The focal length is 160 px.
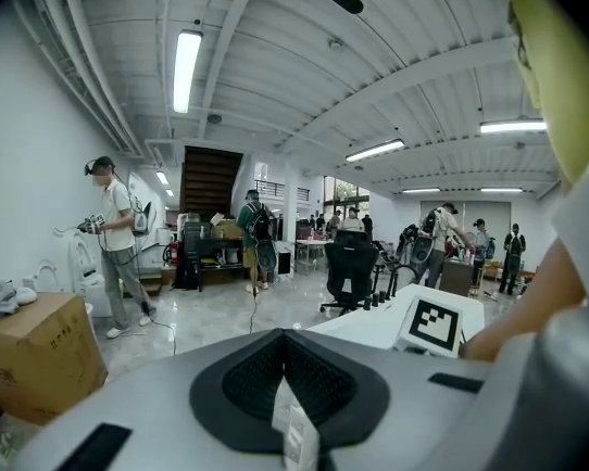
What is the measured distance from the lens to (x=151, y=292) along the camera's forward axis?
1.817 m

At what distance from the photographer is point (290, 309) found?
6.738 feet

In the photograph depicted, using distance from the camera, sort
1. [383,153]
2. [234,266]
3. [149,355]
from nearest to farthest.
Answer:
[149,355], [234,266], [383,153]

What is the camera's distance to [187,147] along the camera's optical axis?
2.762 meters

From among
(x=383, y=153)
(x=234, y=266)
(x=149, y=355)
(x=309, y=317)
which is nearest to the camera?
(x=149, y=355)

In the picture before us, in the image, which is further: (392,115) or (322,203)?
(322,203)

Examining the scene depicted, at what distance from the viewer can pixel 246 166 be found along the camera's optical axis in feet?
11.876

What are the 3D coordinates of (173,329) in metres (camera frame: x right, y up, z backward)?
(-1.205, -0.930, -1.234)

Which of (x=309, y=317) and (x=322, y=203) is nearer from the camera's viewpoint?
(x=309, y=317)

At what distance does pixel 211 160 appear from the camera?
3271 millimetres

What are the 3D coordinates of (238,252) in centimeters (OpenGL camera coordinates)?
(-118.9, -35.1, -335.6)

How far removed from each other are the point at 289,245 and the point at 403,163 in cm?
350.2

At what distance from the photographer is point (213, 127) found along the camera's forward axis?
2.476 metres

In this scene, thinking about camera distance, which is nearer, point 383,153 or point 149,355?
point 149,355

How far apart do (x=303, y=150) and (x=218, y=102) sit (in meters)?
2.063

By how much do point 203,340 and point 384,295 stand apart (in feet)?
5.152

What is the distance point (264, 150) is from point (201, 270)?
2.686 metres

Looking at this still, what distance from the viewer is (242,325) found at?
5.085 feet

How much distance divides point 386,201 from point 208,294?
6.515 m

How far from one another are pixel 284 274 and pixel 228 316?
163.1cm

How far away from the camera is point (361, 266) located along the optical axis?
1514 mm

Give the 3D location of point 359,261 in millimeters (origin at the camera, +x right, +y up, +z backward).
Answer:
(612, -234, -1500)

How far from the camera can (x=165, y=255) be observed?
9.009 ft
